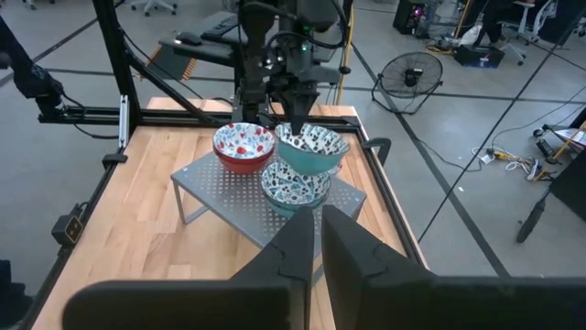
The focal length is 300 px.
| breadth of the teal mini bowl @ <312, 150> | 11 centimetres. |
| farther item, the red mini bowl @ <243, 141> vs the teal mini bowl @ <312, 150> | The red mini bowl. |
